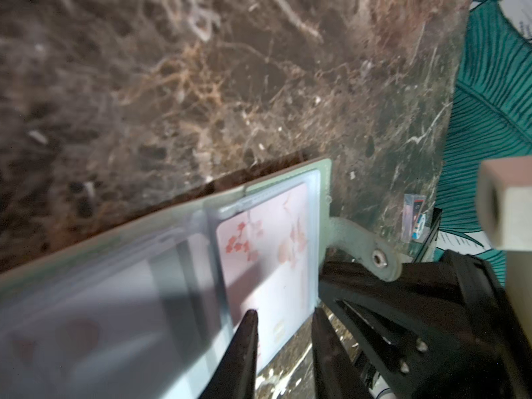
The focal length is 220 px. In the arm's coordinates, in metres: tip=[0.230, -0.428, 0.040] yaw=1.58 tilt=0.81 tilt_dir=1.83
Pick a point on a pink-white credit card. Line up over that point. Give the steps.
Pink-white credit card: pixel (266, 248)
Going straight down, the gripper lands at: (255, 300)
Offset right in the picture ≈ 0.007 m
Offset up in the picture ≈ 0.023 m
Picture right, in the arm's axes = (cos(yaw), sin(yaw)) = (cos(1.58), sin(1.58)) = (-0.009, 1.000)
Picture up, in the arm's axes = (-sin(yaw), cos(yaw)) = (-1.000, -0.009)
Move = offset right × picture right + offset up × picture up = 0.007 × (-0.009, 1.000) + 0.023 × (-1.000, -0.009) = (-0.023, 0.007) m
Goal = tip + move = (0.230, -0.428) + (-0.023, 0.007) = (0.207, -0.421) m
Length of the move = √((-0.023)² + 0.007²) = 0.024 m
Lined up to begin with (within 0.02 m)? 0.024 ≥ 0.02, so no
